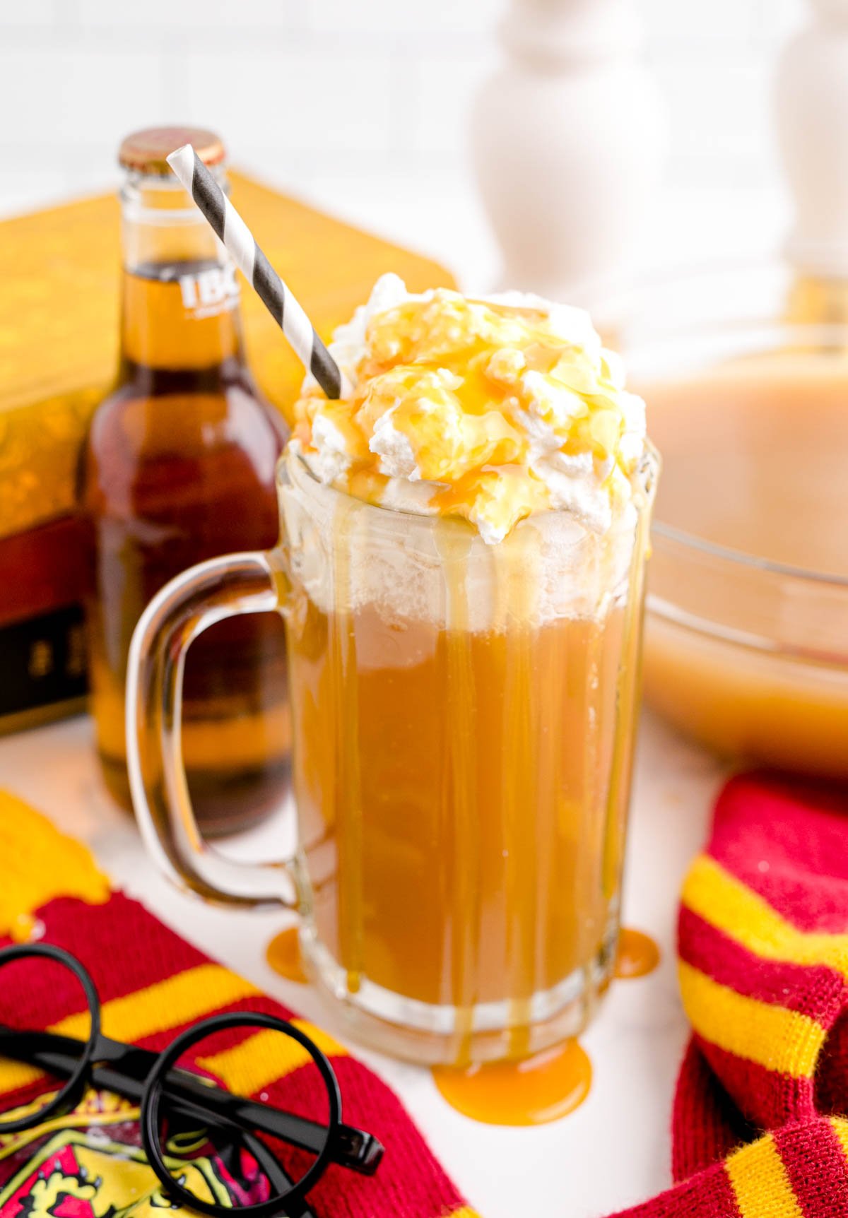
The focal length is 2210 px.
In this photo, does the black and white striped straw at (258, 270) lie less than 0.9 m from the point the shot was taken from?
Yes
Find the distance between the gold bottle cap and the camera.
Approx. 0.61 m
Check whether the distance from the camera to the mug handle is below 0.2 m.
No
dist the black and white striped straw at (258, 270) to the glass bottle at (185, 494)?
Approx. 0.12 m
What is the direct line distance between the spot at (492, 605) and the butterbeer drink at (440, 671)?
Approx. 0.02 m
